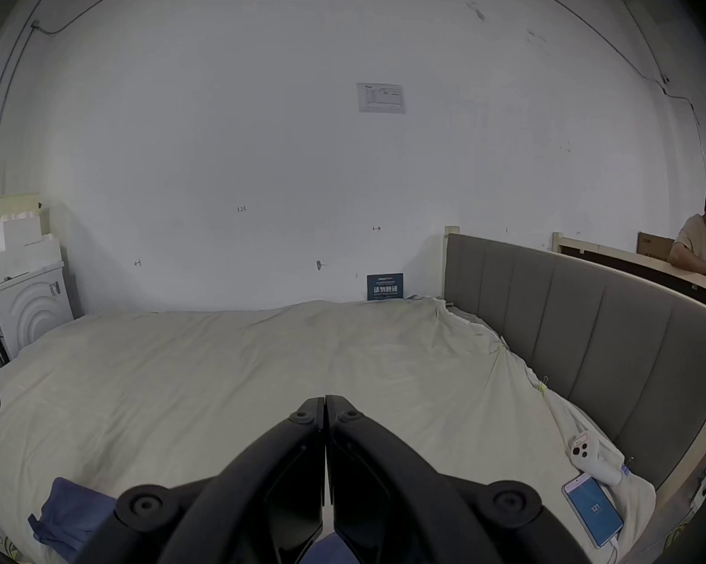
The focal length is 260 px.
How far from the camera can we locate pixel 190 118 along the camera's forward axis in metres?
0.902

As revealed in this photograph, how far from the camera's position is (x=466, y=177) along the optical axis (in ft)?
3.759

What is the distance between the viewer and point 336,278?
3.895ft

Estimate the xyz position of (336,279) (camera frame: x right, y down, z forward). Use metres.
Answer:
(-0.078, -0.013, 1.188)

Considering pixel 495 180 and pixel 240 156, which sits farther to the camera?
pixel 495 180

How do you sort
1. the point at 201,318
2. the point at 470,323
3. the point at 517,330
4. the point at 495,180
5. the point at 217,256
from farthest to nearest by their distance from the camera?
1. the point at 495,180
2. the point at 217,256
3. the point at 201,318
4. the point at 470,323
5. the point at 517,330

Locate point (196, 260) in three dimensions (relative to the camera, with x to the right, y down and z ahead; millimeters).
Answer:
(-745, -106, 1077)

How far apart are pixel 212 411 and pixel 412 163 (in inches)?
47.43

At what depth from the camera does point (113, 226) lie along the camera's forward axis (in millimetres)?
958

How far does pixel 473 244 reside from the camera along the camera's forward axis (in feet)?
2.901

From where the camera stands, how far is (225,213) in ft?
3.440

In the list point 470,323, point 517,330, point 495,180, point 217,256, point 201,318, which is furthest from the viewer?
point 495,180

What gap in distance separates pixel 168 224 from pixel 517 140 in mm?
1907

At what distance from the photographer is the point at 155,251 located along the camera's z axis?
3.388 ft

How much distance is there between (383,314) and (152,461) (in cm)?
85.6

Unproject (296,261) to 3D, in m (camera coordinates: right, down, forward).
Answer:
(-0.255, -0.095, 1.145)

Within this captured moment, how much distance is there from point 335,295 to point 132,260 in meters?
1.110

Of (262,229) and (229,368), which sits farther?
(262,229)

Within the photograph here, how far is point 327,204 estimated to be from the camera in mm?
1102

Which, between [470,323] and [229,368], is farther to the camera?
[470,323]

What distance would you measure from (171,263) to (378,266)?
3.376 ft

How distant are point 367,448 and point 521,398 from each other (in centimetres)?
56.7

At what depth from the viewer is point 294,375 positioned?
1.999 feet
